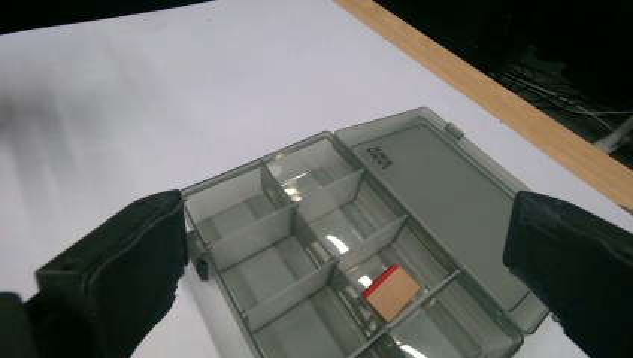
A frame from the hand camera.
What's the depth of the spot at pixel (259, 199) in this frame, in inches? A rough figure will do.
Maybe 11 in.
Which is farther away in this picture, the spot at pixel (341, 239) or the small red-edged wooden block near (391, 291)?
The spot at pixel (341, 239) is more distant.
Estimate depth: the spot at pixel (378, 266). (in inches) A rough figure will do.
Depth: 10 in.
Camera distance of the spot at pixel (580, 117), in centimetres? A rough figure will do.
Around 153 cm.
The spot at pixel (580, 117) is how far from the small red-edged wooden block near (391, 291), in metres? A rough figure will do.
It's about 1.82 m.
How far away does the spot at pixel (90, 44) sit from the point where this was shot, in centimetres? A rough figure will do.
Around 39 cm.
